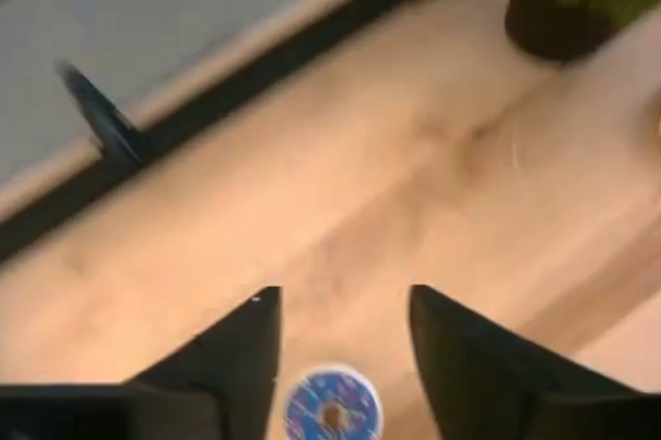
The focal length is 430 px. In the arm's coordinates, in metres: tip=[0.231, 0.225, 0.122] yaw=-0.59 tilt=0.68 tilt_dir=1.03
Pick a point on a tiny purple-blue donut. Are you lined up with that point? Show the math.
Tiny purple-blue donut: pixel (333, 414)
Spot straight below the gripper: (340, 345)
Offset right in the picture ~ -0.004 m
Offset up in the picture ~ -0.033 m
Picture right, in the arm's axes = (cos(yaw), sin(yaw)) = (cos(-0.59), sin(-0.59)) = (0.831, -0.556)
Picture up, in the arm's axes = (-sin(yaw), cos(yaw)) = (0.556, 0.831)
Move = offset right * picture right + offset up * picture up = -0.004 * (0.831, -0.556) + (-0.033) * (0.556, 0.831) = (-0.022, -0.025) m
Goal = tip + move = (0.231, 0.225) + (-0.022, -0.025) = (0.209, 0.200) m
Distance to move = sqrt((-0.022)**2 + (-0.025)**2) = 0.033 m
Lined up (within 0.02 m)? 0.033 >= 0.02, so no
